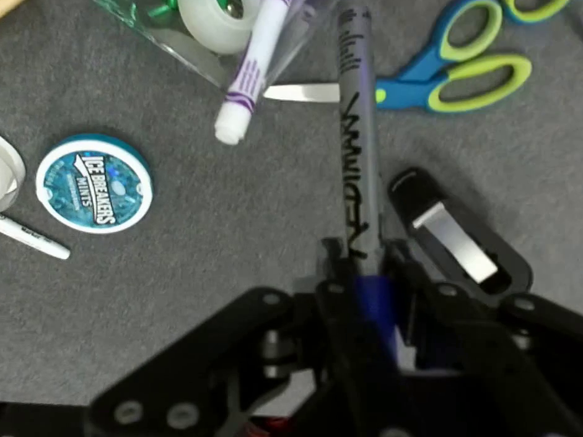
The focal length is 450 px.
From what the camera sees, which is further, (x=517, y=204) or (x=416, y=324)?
(x=517, y=204)

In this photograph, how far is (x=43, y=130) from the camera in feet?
1.024

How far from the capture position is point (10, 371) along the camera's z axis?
44.3 centimetres

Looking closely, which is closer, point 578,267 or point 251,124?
point 251,124

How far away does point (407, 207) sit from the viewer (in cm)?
34.9

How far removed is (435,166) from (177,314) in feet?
0.897

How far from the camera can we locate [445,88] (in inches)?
13.41

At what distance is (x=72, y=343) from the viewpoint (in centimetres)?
43.6

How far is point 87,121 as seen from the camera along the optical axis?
0.313 m

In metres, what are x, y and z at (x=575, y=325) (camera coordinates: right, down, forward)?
(0.069, 0.026, 0.111)

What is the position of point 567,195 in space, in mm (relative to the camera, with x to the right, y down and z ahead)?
(258, -22, 427)

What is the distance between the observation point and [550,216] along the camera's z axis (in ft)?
1.442

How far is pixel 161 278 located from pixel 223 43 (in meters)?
0.231

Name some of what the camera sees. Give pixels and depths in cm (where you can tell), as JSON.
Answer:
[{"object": "white pen", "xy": [15, 230], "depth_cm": 34.2}, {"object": "black tape dispenser", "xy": [461, 234], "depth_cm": 32.5}, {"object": "grey marker", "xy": [357, 132], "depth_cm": 16.8}, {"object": "clear box", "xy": [182, 55]}, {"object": "white-and-purple marker", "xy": [253, 70], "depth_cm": 21.3}]

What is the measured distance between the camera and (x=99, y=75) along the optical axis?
0.298m

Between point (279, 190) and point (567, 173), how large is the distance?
0.262 meters

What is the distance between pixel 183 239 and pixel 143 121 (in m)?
0.110

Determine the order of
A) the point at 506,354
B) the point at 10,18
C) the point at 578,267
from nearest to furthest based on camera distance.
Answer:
the point at 506,354 < the point at 10,18 < the point at 578,267
